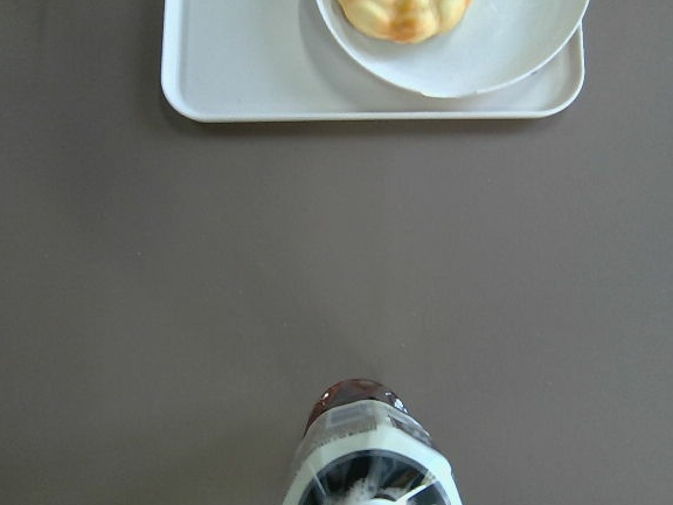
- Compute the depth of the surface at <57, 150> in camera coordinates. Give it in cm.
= 40.8
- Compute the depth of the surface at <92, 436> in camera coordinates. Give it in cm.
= 38.0
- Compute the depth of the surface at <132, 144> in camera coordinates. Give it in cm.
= 40.6
